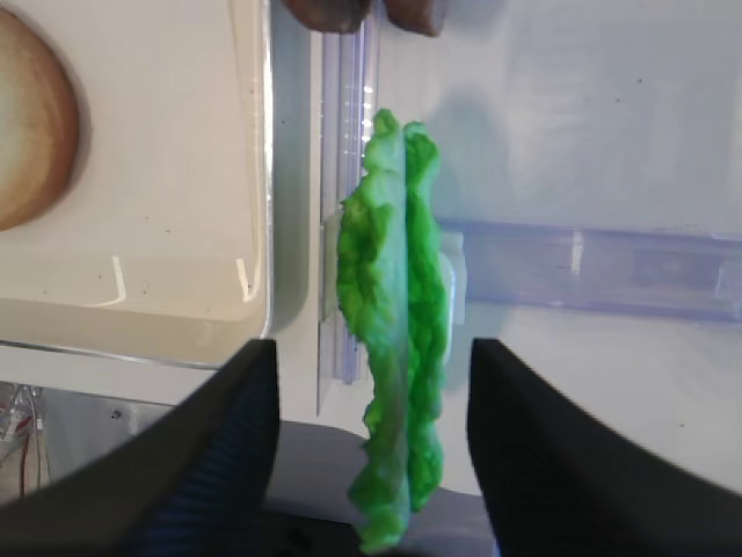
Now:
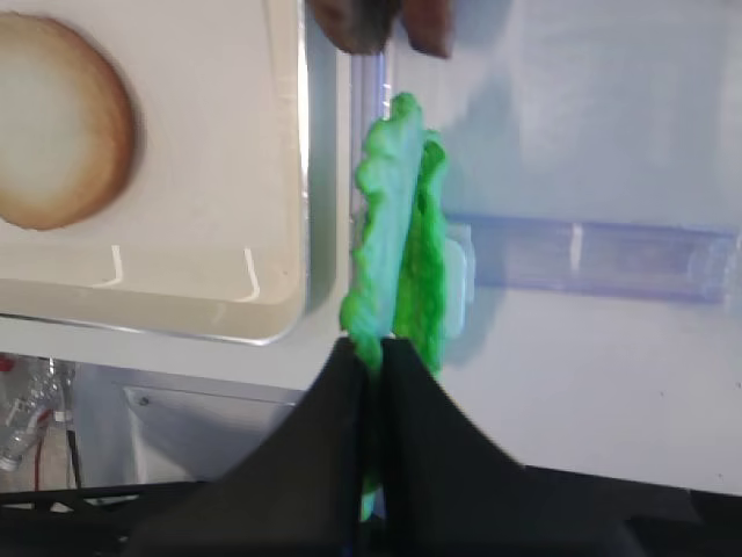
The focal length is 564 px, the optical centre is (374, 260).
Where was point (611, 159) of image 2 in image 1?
[621, 159]
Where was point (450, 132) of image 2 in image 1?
[436, 124]
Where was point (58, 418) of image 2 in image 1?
[39, 426]
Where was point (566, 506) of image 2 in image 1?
on the gripper
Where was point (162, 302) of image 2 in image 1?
[112, 318]
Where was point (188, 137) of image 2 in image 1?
[137, 132]
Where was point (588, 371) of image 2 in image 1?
[592, 399]
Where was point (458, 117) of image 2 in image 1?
[445, 111]
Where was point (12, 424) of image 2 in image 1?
out of view
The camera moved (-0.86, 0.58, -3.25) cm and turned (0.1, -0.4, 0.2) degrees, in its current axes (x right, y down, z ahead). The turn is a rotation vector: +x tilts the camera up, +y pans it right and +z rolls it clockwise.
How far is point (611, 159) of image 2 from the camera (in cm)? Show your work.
In image 1: (621, 159)
Lens distortion: small
With the camera's turn undone = (621, 159) rotated by (-0.1, 0.4, -0.2) degrees = (625, 159)
Disparity in x = 625 - 611 = 14 px
Pixels from centre = 625 - 374 = 251 px
Depth = (focal length × move right - pixels from centre × move ahead) / disparity = (564 × (-0.86) - 251 × (-3.25)) / 14 = (-485.04 - (-815.75)) / 14 = 330.71 / 14 = 23.6 cm
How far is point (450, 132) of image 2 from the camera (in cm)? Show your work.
In image 1: (436, 124)
Lens distortion: small
With the camera's turn undone = (436, 124) rotated by (-0.1, 0.4, -0.2) degrees = (439, 125)
Disparity in x = 439 - 450 = -11 px
Pixels from centre = 439 - 374 = 65 px
Depth = (focal length × move right - pixels from centre × move ahead) / disparity = (564 × (-0.86) - 65 × (-3.25)) / (-11) = (-485.04 - (-211.25)) / (-11) = -273.79 / (-11) = 24.9 cm
